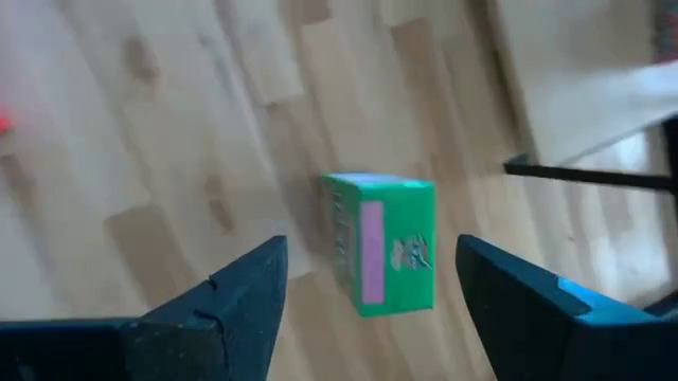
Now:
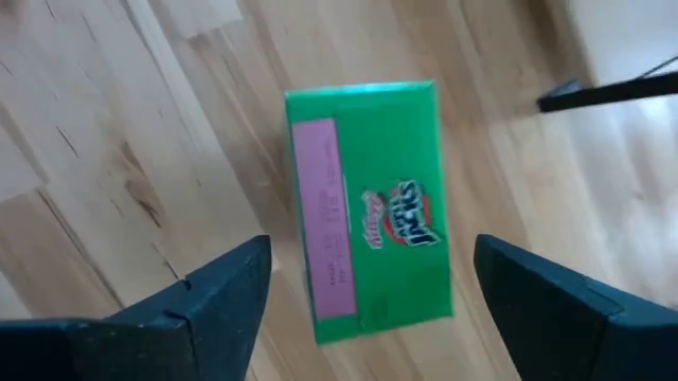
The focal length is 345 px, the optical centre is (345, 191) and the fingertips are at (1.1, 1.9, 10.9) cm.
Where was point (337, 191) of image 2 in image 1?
[380, 237]
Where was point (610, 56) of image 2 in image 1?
[552, 149]
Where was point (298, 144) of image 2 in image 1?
[363, 212]
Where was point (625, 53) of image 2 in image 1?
[562, 146]
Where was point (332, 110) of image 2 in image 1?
[382, 196]
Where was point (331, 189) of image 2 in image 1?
[378, 237]
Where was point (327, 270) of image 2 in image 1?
[372, 278]
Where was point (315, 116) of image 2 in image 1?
[373, 199]
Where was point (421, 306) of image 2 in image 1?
[417, 301]
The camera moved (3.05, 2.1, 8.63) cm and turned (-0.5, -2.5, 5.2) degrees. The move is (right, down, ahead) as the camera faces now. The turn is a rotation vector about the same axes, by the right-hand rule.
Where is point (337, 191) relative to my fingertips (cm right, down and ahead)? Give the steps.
Match in image 1: (380, 237)
Lens distortion: small
With the camera's turn undone = (380, 237) rotated by (0.5, 2.5, -5.2) degrees = (399, 230)
Disparity in x = 399 - 337 = 62 px
Pixels from centre = 399 - 345 = 54 px
Depth = (focal length · move right - pixels from centre · move ahead) / disparity = (345 · 3.05 - 54 · 8.63) / 62 = (1052.25 - 466.02) / 62 = 586.23 / 62 = 9.5 cm
Right of the camera = (x - centre x) · depth / focal length = (337 - 345) · 9.5 / 345 = -0.2 cm
Down from the camera = (y - centre y) · depth / focal length = (191 - 191) · 9.5 / 345 = 0.0 cm
Offset = (right, down, depth) - fingertips = (-0.2, 0.0, 9.5) - (1.1, 1.9, 10.9) = (-1.3, -1.9, -1.4) cm
If I closed now, would that point be between the fingertips? no
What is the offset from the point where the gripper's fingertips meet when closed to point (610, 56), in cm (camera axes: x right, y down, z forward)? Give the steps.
Match in image 1: (552, 149)
Lens distortion: small
With the camera's turn undone = (552, 149) rotated by (0.5, 2.5, -5.2) degrees = (568, 125)
Disparity in y = 125 - 56 = 69 px
Pixels from centre = 125 - 191 = -66 px
Depth = (focal length · move down - pixels from centre · move ahead) / disparity = (345 · 2.1 - (-66) · 8.63) / 69 = (724.5 - (-569.58)) / 69 = 1294.08 / 69 = 18.8 cm
Right of the camera ≈ 14.7 cm
Down from the camera ≈ -7.4 cm
Offset = (right, down, depth) - fingertips = (14.7, -7.4, 18.8) - (1.1, 1.9, 10.9) = (13.6, -9.3, 7.9) cm
If I closed now, would that point be between the fingertips? no
